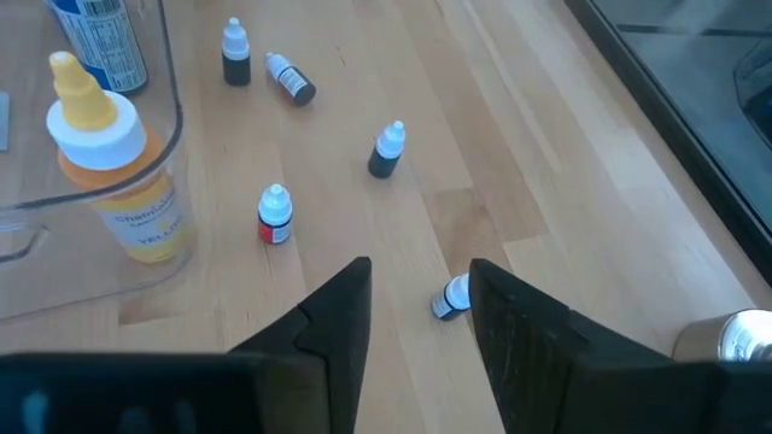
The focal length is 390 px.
Input: In the direction the gripper is pointing, how far off is the tiny bottle located at (296, 83)?
A) 20.3 cm
B) 32.7 cm
C) 52.8 cm
D) 12.6 cm
Output: A) 20.3 cm
Input: Can you tell me the distance from the gripper's fingers to the nozzle located at (87, 104)?
A) 19.6 cm
B) 12.5 cm
C) 30.9 cm
Output: B) 12.5 cm
Input: how much further forward from the fingertips to the white cap located at (274, 209)
A) 65.8 cm
B) 10.0 cm
C) 18.7 cm
D) 35.1 cm
Output: B) 10.0 cm
Input: To point the jaws dead-on at the tiny bottle located at (296, 83), how much should they move horizontally and vertically in the gripper's own frame?
A) 7.6 cm left, 4.6 cm up
B) 7.6 cm left, 4.6 cm down
C) 7.6 cm right, 4.6 cm down
D) 7.6 cm right, 4.6 cm up
Output: A) 7.6 cm left, 4.6 cm up
Input: so is the white cap located at (274, 209) left of the tool tip or what
A) No
B) Yes
Output: B) Yes
